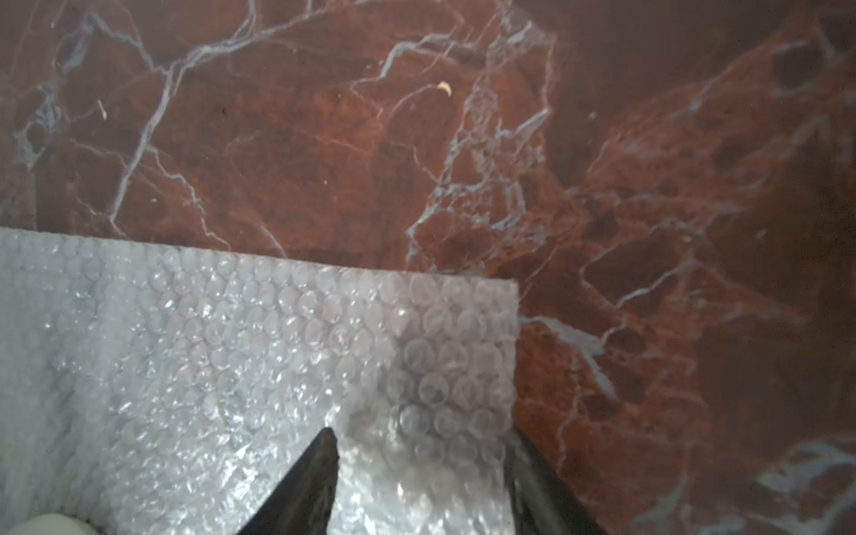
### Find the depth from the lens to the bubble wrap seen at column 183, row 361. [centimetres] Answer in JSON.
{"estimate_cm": 13.4}

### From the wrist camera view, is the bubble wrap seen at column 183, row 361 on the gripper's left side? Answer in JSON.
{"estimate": true}

